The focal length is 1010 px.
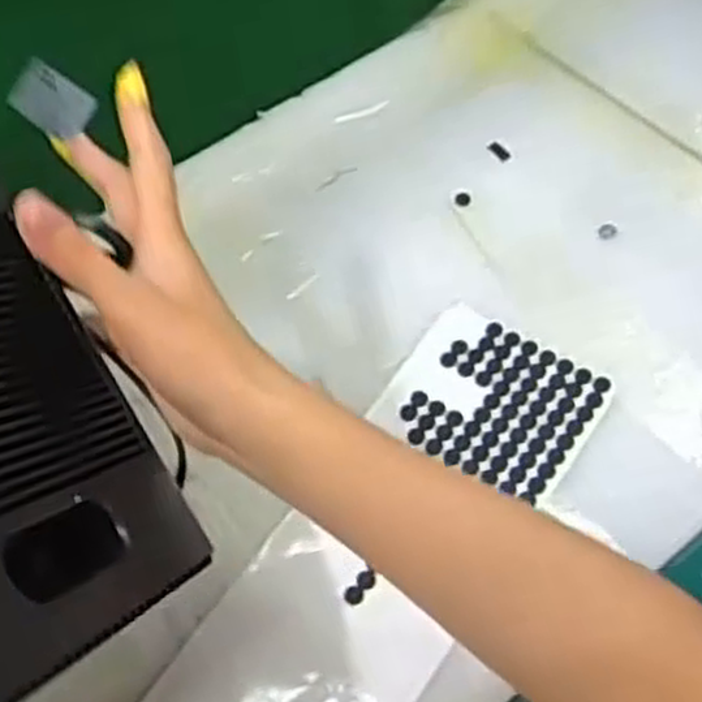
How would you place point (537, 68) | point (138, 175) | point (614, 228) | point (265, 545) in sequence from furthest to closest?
point (537, 68) > point (614, 228) > point (265, 545) > point (138, 175)

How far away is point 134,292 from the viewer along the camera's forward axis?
380 millimetres

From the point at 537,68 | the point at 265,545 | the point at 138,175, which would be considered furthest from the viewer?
the point at 537,68

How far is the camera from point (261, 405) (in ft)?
1.29

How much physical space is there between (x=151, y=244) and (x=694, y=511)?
1.057ft

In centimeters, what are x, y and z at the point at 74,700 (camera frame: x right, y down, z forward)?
(-13.5, 17.1, 47.4)

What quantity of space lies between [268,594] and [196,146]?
0.30 meters

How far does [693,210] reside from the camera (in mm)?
692

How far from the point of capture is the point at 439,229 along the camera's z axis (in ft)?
2.16

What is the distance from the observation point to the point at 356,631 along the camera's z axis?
511 millimetres

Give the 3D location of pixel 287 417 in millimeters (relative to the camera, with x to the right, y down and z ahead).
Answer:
(-25, 26, 397)

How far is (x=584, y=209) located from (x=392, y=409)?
0.20m

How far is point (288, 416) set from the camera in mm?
397

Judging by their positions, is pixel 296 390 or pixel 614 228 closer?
pixel 296 390

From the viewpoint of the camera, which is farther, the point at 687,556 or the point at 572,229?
the point at 572,229

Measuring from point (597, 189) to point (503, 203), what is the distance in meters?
0.07

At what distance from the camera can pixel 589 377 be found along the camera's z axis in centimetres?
59.2

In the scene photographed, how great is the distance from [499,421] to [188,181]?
255mm

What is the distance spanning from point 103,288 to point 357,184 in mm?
316

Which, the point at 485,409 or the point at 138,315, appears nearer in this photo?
the point at 138,315

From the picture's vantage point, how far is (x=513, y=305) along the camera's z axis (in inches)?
24.71

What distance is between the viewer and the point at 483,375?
1.952 ft

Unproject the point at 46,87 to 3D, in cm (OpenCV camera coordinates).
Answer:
(-14.2, -12.2, 47.2)
